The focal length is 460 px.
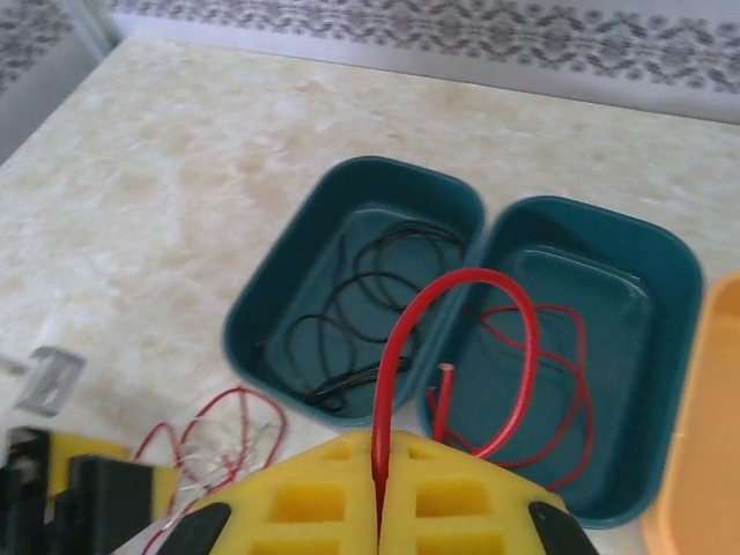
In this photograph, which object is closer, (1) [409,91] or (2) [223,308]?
(2) [223,308]

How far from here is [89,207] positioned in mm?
552

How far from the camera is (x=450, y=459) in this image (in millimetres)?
76

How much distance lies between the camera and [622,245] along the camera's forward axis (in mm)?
394

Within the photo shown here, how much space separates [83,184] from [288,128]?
27.0 cm

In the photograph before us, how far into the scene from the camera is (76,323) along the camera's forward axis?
1.547 ft

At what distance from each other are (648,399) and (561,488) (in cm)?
9.3

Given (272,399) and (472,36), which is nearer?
(272,399)

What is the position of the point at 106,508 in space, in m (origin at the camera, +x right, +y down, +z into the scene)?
(-0.158, 0.135, 0.269)

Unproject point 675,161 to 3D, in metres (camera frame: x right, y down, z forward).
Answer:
(0.324, -0.128, 0.477)

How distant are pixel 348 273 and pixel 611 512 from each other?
0.289 m

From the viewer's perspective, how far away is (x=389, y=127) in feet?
1.814

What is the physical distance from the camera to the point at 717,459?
13.22 inches

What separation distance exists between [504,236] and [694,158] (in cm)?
24.6

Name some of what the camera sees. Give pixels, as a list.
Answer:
- thick red cable (466,276)
- thinner red cable (581,379)

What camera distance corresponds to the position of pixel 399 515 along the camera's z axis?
6.1 centimetres

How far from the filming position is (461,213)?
0.433 m

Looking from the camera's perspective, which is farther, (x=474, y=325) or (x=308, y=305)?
(x=308, y=305)
